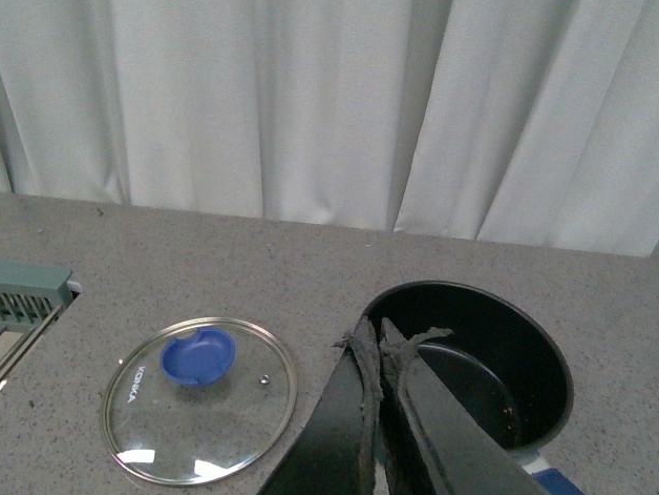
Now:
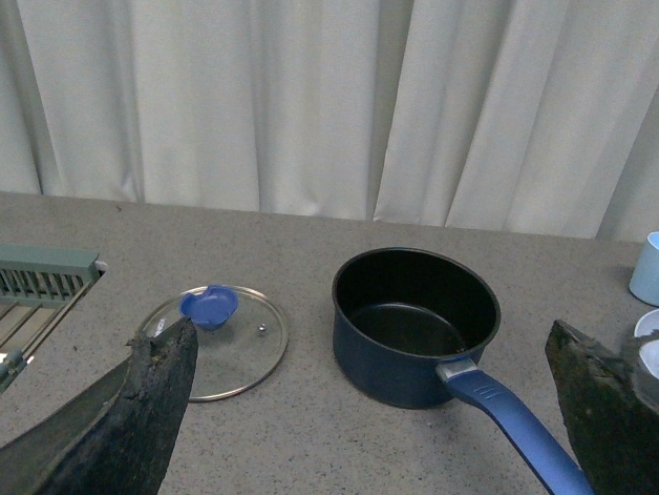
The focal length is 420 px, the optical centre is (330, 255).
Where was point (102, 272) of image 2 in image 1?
[75, 294]
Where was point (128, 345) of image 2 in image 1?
[98, 398]
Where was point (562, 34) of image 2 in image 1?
[644, 12]
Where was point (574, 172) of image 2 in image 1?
[636, 182]
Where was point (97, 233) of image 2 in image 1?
[72, 244]
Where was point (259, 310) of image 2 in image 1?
[261, 351]
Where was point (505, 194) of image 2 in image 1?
[551, 206]
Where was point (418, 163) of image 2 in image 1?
[451, 167]
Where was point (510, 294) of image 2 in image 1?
[560, 330]
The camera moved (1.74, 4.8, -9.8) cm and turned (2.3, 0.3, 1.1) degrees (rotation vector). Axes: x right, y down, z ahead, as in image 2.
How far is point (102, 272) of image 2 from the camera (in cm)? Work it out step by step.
In image 1: (75, 294)
Lens distortion: small
With the camera's turn undone = (75, 294) rotated by (-2.3, -0.3, -1.1) degrees = (72, 316)
Shift in y = 316 - 272 = 44 px
Pixels from centre = 316 - 255 = 61 px
Depth = (focal length * move down - pixels from centre * move ahead) / shift = (420 * 4.8 - 61 * (-9.8)) / 44 = (2016 - (-597.8)) / 44 = 2613.8 / 44 = 59.4 cm
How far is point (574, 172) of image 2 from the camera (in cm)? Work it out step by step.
In image 1: (636, 182)
Lens distortion: small
With the camera's turn undone = (636, 182) rotated by (-2.3, -0.3, -1.1) degrees = (629, 194)
Shift in x = 629 - 574 = 55 px
Pixels from centre = 629 - 330 = 299 px
Depth = (focal length * move right - pixels from centre * move ahead) / shift = (420 * 1.74 - 299 * (-9.8)) / 55 = (730.8 - (-2930.2)) / 55 = 3661 / 55 = 66.6 cm
